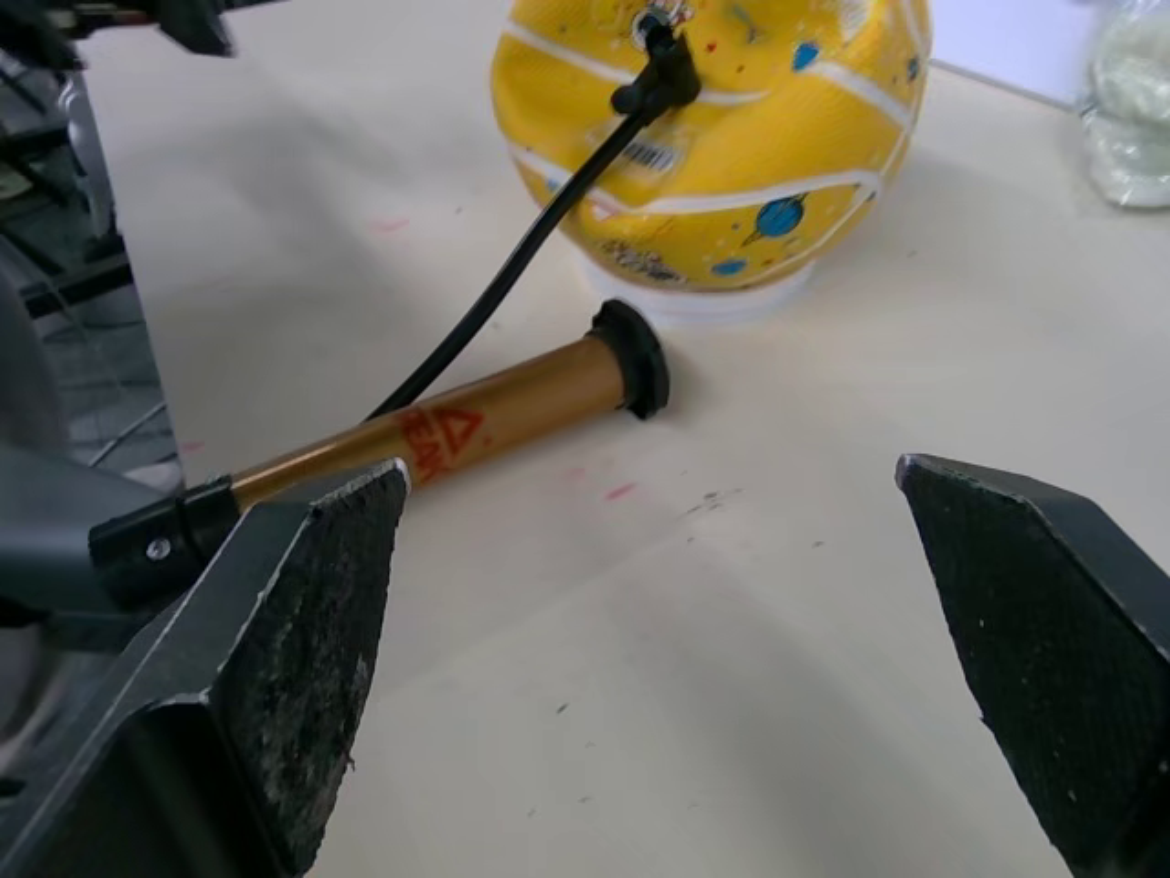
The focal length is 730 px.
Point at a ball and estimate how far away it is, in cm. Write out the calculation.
Position in the image: (732, 127)
Endpoints: (512, 157), (902, 157)
Apparent size = 902 − 512 = 390 px
Actual size ≈ 14.9 cm
Distance = focal length × actual size ÷ apparent size = 730 × 14.9 ÷ 390 = 27.9 cm
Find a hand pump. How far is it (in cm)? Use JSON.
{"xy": [430, 439], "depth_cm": 23.6}
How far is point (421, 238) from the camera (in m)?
0.386
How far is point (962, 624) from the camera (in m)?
0.089
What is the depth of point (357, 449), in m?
0.232
